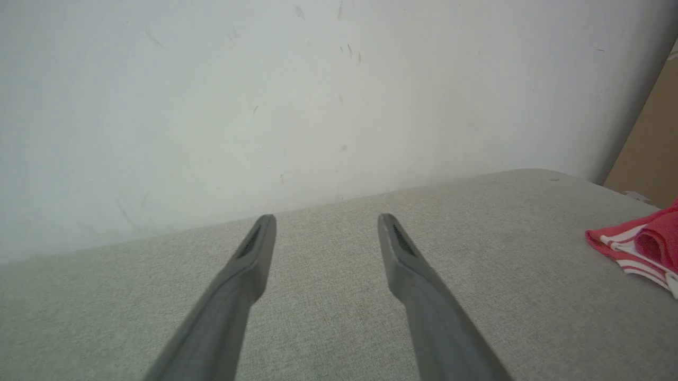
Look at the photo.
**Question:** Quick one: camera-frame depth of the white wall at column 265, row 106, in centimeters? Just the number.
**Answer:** 41.5

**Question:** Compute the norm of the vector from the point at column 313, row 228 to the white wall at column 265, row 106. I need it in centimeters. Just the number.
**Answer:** 22.1

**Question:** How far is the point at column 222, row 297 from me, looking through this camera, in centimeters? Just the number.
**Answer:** 6.7

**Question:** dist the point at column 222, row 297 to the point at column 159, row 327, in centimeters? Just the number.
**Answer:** 18.4

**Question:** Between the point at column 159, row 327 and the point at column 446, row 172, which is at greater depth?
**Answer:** point at column 446, row 172

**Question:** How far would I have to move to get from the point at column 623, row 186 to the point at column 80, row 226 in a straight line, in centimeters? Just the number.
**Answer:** 133.8

